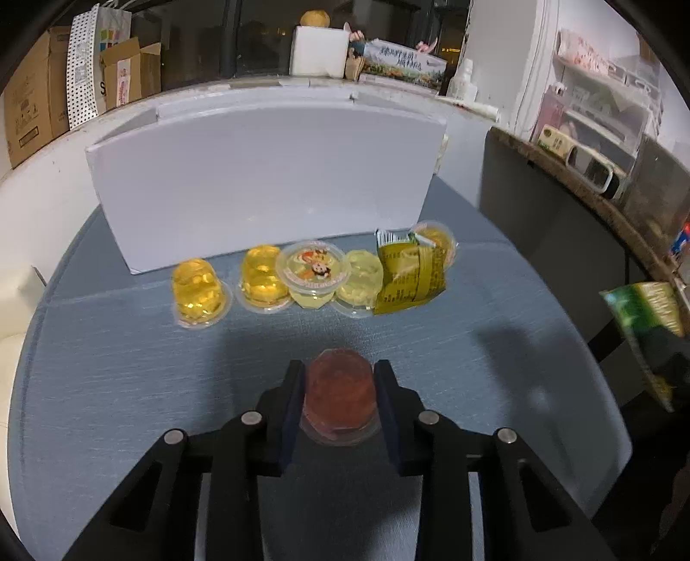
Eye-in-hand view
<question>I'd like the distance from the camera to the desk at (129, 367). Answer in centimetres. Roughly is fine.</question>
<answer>I'd say 13 centimetres.</answer>
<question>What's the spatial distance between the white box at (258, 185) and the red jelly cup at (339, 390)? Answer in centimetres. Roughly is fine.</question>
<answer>It's about 15 centimetres.</answer>
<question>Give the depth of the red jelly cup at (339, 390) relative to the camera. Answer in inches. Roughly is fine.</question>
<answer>The depth is 4 inches.</answer>
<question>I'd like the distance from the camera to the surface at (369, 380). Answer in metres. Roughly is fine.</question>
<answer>Maybe 0.11 metres.</answer>
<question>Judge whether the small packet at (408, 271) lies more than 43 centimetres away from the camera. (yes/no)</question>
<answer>no</answer>
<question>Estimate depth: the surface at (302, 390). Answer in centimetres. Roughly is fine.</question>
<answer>11 centimetres or so.</answer>
